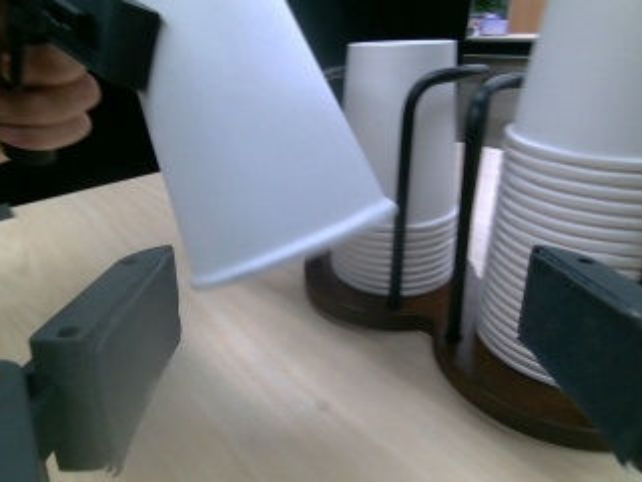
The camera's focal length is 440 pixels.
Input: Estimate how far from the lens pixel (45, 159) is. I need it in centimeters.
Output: 22.1 cm
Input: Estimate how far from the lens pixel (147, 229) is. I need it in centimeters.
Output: 37.3 cm
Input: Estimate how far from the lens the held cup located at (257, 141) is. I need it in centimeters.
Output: 12.0 cm
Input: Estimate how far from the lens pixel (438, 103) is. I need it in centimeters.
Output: 21.2 cm
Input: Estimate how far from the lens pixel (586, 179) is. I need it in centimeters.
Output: 14.8 cm
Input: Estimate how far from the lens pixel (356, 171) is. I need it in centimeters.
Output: 13.0 cm
